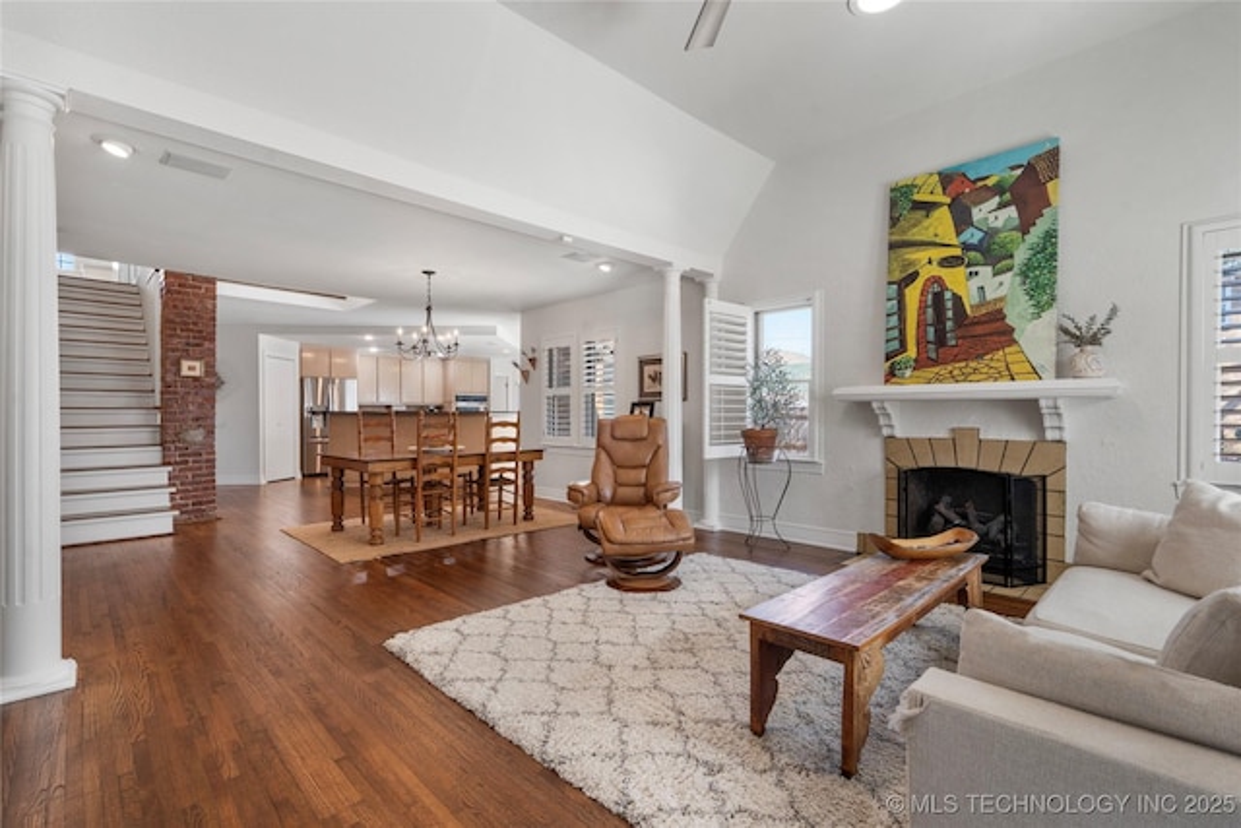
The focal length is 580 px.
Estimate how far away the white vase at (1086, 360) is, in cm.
335.9
